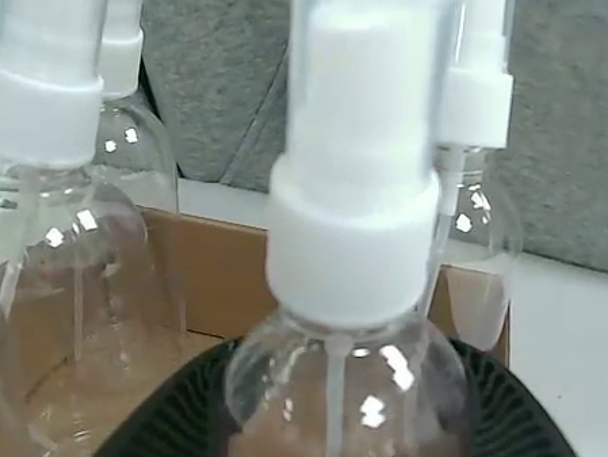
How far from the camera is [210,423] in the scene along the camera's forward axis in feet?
0.335

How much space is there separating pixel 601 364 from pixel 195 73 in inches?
11.35

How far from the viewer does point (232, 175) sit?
443mm

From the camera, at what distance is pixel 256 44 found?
14.54 inches

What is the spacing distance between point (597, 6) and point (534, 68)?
39mm

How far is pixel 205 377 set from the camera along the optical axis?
112 mm

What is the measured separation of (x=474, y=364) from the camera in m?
0.113

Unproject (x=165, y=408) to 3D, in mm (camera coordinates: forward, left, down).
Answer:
(102, 23, 30)

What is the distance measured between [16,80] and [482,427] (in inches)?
4.81

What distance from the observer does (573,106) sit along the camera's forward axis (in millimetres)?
300

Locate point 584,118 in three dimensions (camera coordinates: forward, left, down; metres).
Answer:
(0.301, -0.142, -0.056)

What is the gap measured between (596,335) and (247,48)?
257mm

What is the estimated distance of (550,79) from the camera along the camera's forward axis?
297 mm

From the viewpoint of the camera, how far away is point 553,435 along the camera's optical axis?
0.296ft

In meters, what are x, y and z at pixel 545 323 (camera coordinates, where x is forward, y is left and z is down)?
(0.321, -0.131, 0.052)

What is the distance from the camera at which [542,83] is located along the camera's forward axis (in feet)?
0.982

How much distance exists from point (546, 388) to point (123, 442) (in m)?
0.233
